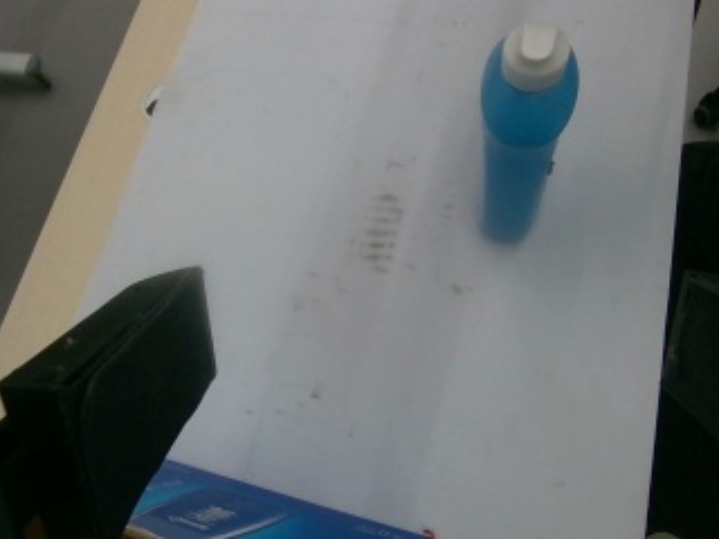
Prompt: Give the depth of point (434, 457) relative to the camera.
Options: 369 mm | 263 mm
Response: 369 mm

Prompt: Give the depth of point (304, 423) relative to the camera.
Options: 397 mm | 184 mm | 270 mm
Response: 397 mm

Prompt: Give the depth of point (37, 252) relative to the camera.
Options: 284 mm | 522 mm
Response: 522 mm

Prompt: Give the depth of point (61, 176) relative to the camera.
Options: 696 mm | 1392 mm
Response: 1392 mm

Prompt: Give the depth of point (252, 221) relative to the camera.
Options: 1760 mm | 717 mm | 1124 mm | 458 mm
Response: 458 mm

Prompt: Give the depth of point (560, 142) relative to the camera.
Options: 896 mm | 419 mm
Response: 419 mm

